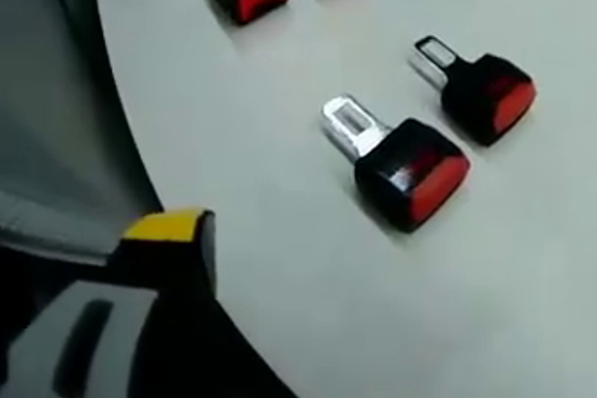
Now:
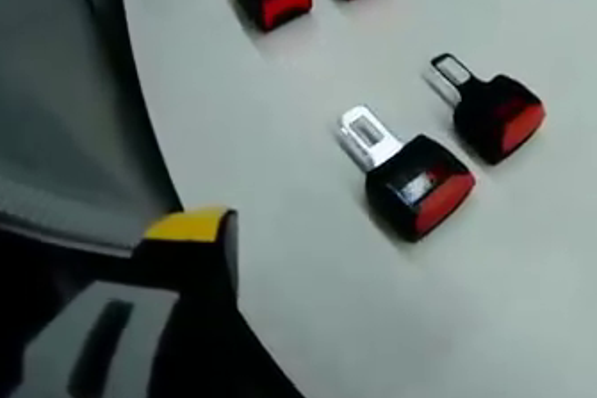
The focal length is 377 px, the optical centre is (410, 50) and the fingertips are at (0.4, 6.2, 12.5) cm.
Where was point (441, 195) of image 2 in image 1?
[435, 180]
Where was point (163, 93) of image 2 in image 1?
[139, 92]
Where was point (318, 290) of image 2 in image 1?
[310, 287]
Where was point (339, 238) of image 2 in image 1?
[329, 230]
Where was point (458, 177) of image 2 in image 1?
[452, 160]
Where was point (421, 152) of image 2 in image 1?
[411, 136]
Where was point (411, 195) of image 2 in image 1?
[404, 182]
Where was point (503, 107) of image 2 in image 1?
[492, 87]
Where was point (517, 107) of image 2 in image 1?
[507, 86]
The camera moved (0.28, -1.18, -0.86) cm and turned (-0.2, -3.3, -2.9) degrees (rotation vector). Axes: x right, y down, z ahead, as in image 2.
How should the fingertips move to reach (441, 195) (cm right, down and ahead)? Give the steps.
Match in image 1: (435, 180)
Lens distortion: too large to triangulate
Depth by eye ≈ 19.2 cm
Right of the camera ≈ 1.7 cm
Down from the camera ≈ 7.8 cm
From the fingertips = (right, down, depth) - fingertips = (1.7, 7.8, 19.2) - (0.4, 6.2, 12.5) = (1.3, 1.6, 6.7) cm
Between the fingers? no
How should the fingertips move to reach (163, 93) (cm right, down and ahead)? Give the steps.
Match in image 1: (139, 92)
Lens distortion: too large to triangulate
Depth by eye ≈ 23.4 cm
Right of the camera ≈ -18.2 cm
Down from the camera ≈ 3.2 cm
From the fingertips = (right, down, depth) - fingertips = (-18.2, 3.2, 23.4) - (0.4, 6.2, 12.5) = (-18.6, -3.0, 10.9) cm
Between the fingers? no
